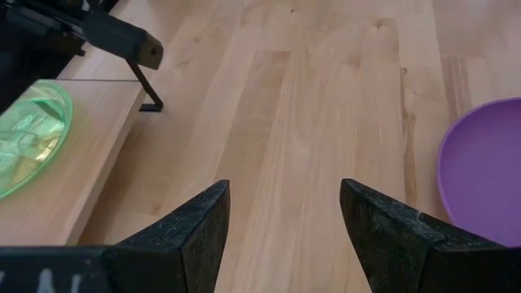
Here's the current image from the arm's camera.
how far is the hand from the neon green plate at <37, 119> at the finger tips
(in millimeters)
Approx. 310 mm

